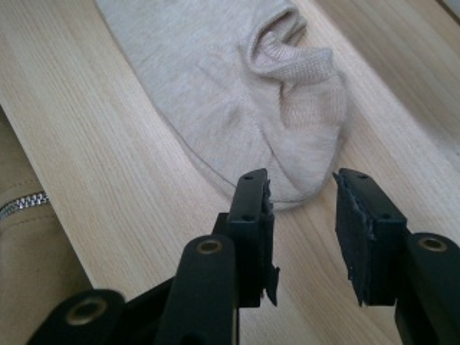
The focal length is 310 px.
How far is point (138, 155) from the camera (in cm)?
16.2
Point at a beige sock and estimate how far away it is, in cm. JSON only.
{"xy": [246, 92], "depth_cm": 15.3}
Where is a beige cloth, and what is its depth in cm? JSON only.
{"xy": [29, 273], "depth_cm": 16.2}
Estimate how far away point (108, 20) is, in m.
0.175
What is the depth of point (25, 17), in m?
0.184
